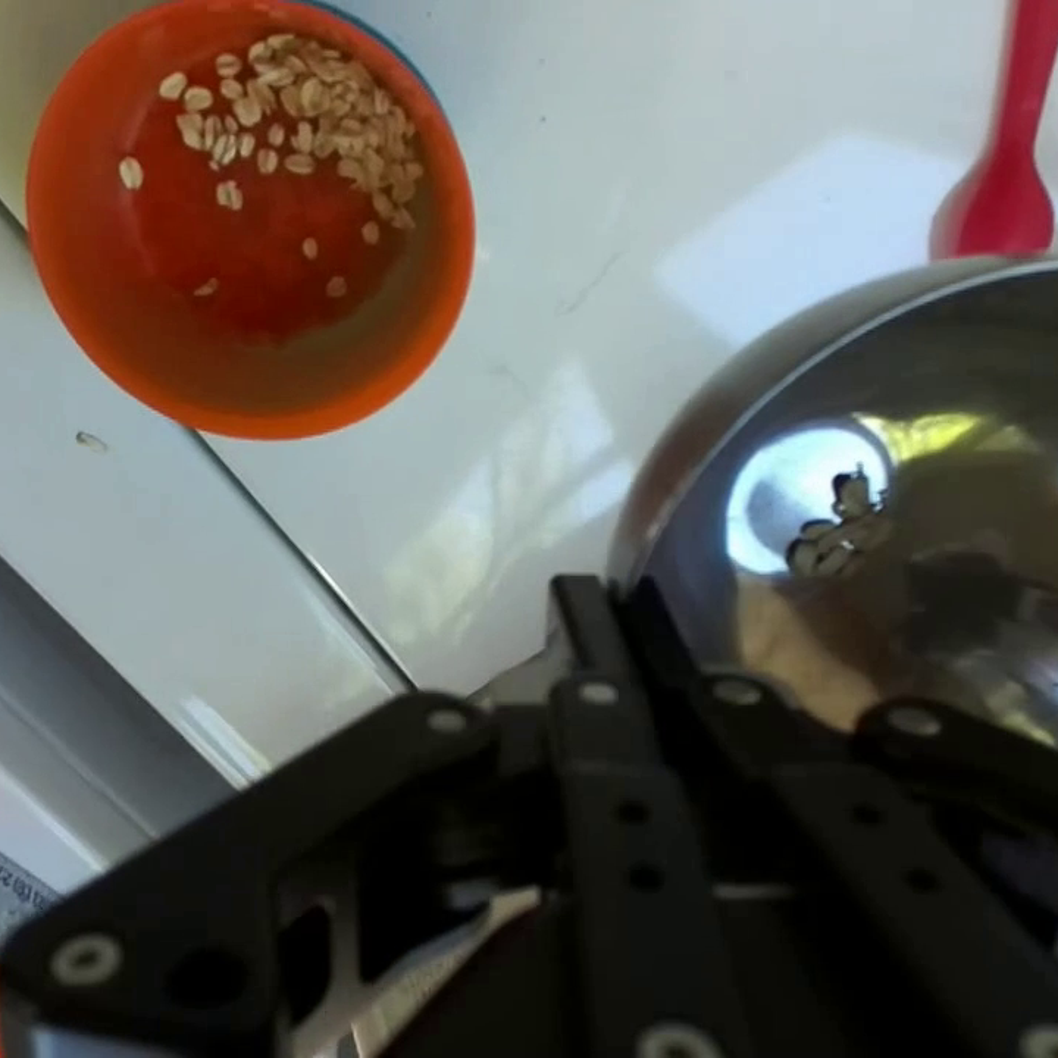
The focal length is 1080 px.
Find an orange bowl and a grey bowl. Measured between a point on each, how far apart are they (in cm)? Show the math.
Orange bowl: pixel (257, 301), depth ~ 34.1 cm
Grey bowl: pixel (1026, 604), depth ~ 19.4 cm
Offset in the image plane ~ 18.0 cm
Depth offset = 34.1 - 19.4 = 14.7 cm
Total distance = sqrt(offset in the image plane**2 + depth offset**2) = sqrt(18.0**2 + 14.7**2) = 23.2 cm
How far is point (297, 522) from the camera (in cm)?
39.7
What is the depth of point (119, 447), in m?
0.379
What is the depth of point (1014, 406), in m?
0.182
